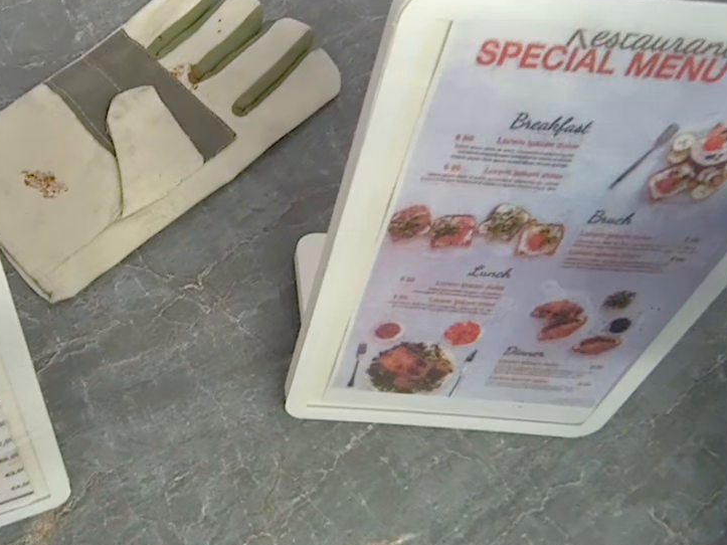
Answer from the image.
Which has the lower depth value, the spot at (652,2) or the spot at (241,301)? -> the spot at (652,2)
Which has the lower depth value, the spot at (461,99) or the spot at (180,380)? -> the spot at (461,99)
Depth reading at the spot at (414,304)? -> about 31.7 centimetres
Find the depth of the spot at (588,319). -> about 34.3 centimetres
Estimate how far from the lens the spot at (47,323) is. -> about 35.2 centimetres
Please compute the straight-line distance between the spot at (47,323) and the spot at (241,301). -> about 11.4 centimetres
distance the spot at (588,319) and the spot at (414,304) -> about 7.8 centimetres
